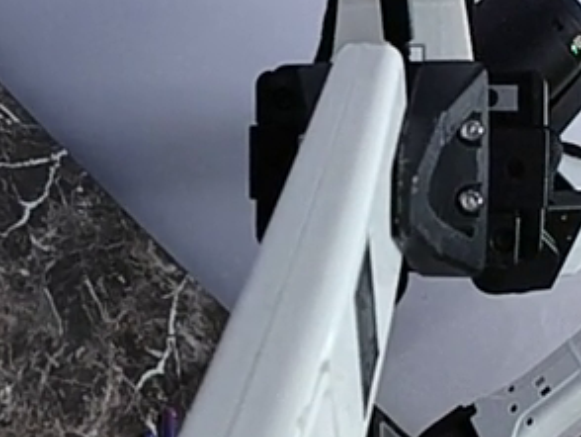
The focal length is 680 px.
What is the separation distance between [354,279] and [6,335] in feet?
1.216

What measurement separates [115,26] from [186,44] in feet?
0.263

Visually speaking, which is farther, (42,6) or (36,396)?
(42,6)

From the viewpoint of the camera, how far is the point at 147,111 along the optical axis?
2.302 feet

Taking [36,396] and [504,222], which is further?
[36,396]

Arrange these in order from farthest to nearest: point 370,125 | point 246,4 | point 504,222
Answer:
point 246,4 → point 504,222 → point 370,125

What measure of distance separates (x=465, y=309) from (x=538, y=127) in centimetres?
56.5

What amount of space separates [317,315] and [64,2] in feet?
2.208

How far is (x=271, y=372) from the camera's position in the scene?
0.290ft

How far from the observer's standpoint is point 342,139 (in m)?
0.132

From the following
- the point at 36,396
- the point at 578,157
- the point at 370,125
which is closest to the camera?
the point at 370,125

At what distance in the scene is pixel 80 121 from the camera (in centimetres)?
71.1

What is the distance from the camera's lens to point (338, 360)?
0.101 meters

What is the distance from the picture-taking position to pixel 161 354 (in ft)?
1.787

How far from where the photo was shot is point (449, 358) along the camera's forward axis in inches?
30.46

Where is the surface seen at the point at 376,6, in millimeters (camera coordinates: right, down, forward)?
(29, -69, 215)

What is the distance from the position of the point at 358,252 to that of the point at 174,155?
620mm

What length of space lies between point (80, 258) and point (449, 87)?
43.1cm

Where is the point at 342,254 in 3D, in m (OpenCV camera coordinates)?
(0.008, 0.006, 0.107)

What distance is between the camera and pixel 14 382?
0.396 m

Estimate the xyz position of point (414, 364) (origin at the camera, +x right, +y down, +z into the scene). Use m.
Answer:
(0.146, 0.172, 0.781)

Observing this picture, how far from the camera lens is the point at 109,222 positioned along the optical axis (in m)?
0.623

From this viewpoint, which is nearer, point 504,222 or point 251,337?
point 251,337
